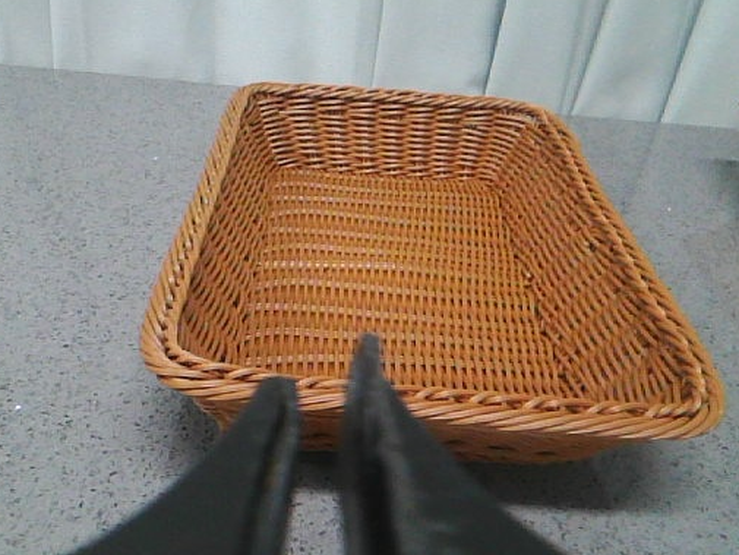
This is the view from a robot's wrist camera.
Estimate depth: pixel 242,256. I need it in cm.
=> 41.4 centimetres.
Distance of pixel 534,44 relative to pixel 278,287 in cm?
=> 42.5 centimetres.
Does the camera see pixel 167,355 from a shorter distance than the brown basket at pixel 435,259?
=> Yes.
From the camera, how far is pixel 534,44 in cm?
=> 70.5 centimetres.
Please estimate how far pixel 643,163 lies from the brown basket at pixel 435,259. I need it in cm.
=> 29.9 centimetres.
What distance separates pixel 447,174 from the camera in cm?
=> 56.4 centimetres.
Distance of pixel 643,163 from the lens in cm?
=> 66.4 centimetres.
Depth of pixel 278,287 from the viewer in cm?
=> 42.1 centimetres.
